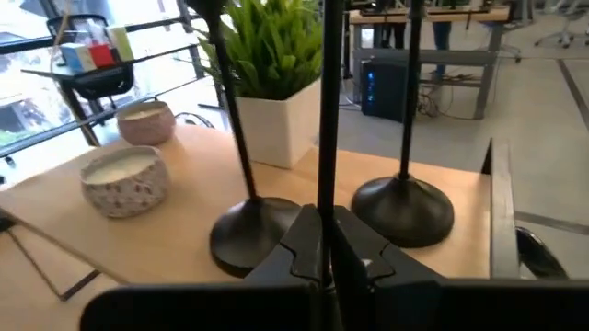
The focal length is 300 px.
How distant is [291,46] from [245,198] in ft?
0.41

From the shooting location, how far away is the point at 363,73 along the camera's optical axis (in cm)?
262.5

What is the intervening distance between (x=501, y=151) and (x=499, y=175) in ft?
0.11

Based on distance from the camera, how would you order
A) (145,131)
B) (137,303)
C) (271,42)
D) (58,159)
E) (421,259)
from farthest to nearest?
(58,159) > (145,131) > (271,42) > (421,259) > (137,303)

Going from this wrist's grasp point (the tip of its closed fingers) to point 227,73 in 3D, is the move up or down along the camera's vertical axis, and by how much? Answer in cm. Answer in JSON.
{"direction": "up", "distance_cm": 6.5}

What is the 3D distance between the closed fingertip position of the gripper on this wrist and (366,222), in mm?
98

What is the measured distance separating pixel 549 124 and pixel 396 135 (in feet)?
3.99

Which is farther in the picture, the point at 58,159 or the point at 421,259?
the point at 58,159

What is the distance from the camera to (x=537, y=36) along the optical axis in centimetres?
401.9

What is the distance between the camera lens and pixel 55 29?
2474mm

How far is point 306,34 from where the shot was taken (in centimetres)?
22.6

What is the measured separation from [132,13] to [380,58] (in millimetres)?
2992

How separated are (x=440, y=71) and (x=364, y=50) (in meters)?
0.70

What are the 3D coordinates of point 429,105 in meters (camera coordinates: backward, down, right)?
(-2.678, -0.557, 1.159)

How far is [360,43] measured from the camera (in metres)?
2.83

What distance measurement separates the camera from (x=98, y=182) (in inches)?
8.48

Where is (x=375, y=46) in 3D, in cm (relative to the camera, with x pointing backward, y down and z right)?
(-275.0, -111.7, 69.7)

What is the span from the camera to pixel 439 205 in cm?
19.4

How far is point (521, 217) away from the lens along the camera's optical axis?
1.53 m

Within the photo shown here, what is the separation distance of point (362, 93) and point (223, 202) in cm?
265.4

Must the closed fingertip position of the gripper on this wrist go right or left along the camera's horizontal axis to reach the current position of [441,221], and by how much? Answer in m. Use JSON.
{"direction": "right", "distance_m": 0.078}

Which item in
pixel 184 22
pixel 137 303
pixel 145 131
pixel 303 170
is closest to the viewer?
pixel 137 303

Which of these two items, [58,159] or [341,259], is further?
[58,159]

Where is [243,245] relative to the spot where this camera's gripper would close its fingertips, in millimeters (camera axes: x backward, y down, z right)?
(-71, 29, -45)

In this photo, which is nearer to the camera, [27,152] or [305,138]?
[305,138]

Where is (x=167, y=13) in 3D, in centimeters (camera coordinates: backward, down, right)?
(-388.1, -202.0, -174.3)

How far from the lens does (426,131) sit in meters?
2.44
